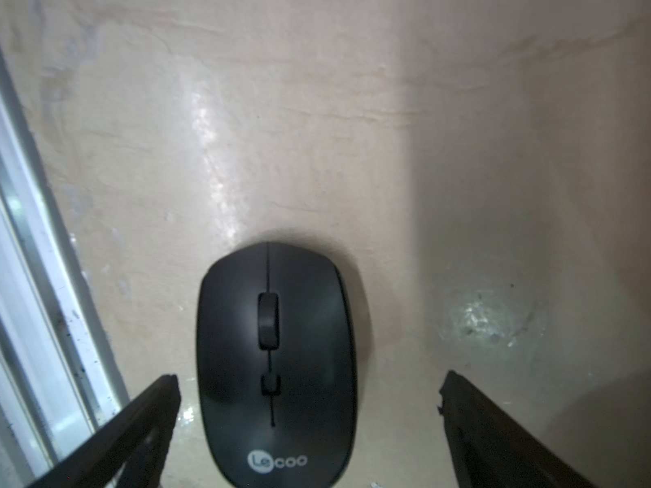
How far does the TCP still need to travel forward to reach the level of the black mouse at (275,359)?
0.6 centimeters
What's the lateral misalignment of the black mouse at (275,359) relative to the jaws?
left 1.3 centimeters
